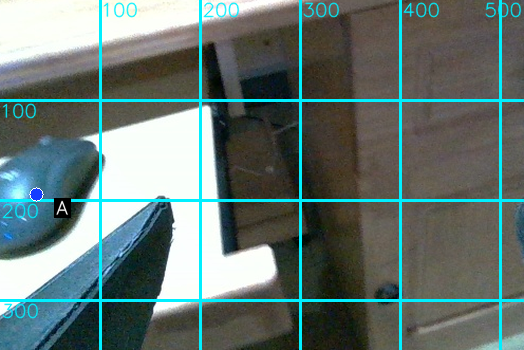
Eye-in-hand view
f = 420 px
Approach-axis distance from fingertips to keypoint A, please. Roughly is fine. Roughly 11 cm.
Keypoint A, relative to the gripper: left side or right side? Pretty sure it's left.
